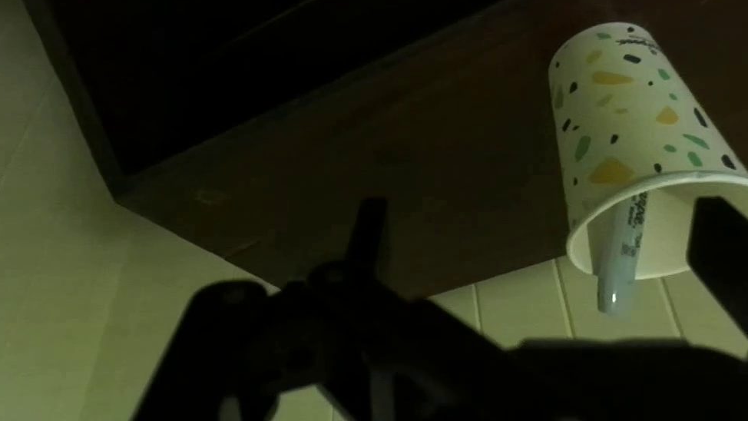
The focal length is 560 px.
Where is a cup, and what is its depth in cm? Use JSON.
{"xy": [640, 141], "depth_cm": 23.3}
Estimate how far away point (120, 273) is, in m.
0.86
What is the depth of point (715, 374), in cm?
8.8
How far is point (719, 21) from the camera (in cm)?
30.3
